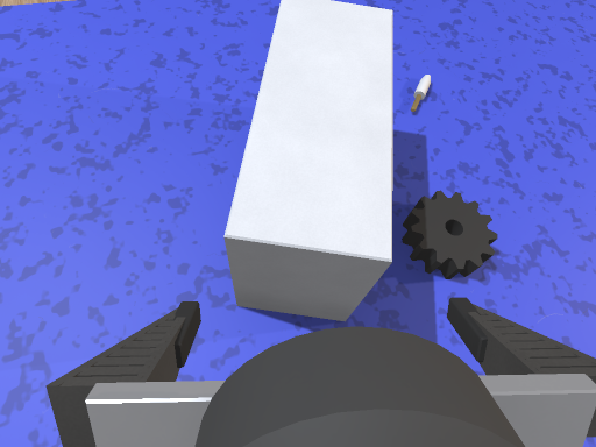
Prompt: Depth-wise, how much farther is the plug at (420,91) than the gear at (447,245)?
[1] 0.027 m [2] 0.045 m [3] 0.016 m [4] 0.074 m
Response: 4

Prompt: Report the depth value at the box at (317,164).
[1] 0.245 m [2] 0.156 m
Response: 2

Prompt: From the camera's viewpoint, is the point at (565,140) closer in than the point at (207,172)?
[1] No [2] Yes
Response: 1

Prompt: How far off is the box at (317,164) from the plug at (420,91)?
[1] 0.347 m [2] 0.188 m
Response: 2

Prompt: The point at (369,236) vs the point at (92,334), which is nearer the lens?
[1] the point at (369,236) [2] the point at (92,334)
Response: 1

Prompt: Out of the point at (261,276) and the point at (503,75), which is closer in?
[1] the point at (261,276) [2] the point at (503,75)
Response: 1

